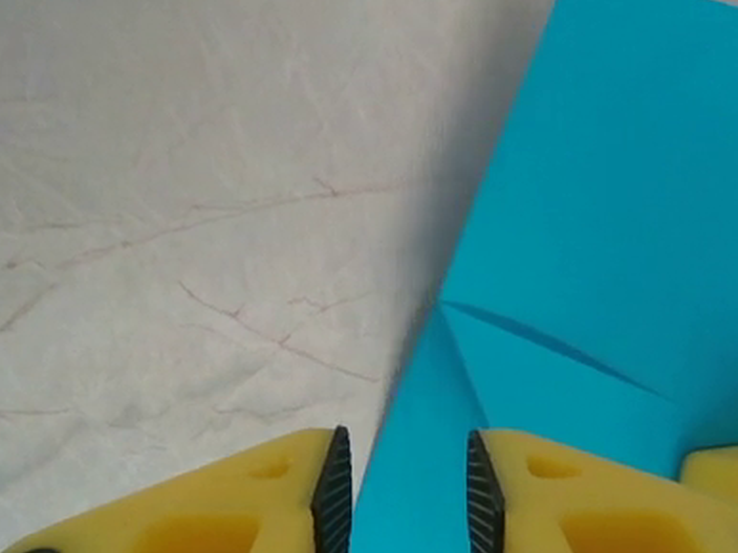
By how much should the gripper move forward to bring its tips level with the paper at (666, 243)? Roughly 9.5 centimetres
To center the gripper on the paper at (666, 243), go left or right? Right
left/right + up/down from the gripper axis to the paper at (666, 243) Right 6.6 centimetres / down 2.4 centimetres
